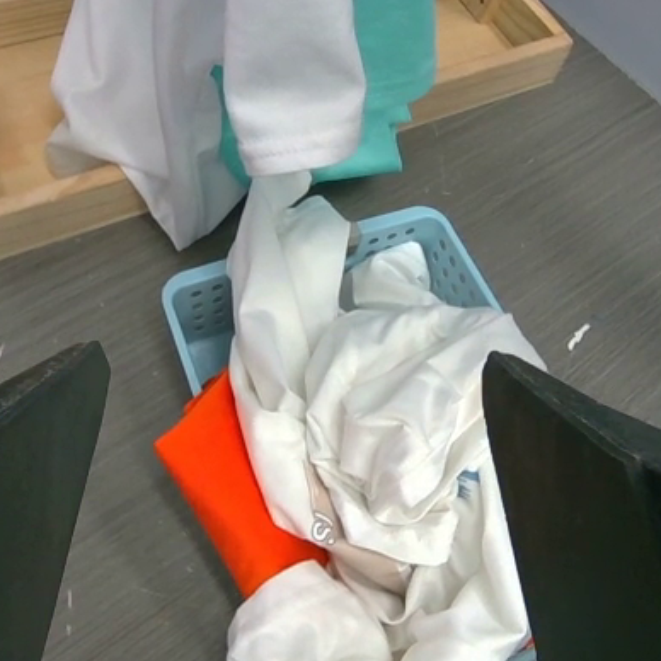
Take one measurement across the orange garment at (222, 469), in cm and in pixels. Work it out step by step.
Physical size ≈ 9.8 cm
Opposite edges: (187, 406), (280, 571)
Size in pixels = √((280 - 187)² + (571 - 406)²) = 189 px
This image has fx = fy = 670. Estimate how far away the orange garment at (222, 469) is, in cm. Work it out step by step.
Depth = focal length · physical size / size in pixels = 670 · 9.8 / 189 = 34.7 cm
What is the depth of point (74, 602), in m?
0.41
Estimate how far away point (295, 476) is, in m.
0.35
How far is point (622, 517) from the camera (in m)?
0.09
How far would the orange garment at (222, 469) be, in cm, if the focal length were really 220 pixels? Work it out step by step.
Depth = focal length · physical size / size in pixels = 220 · 9.8 / 189 = 11.4 cm
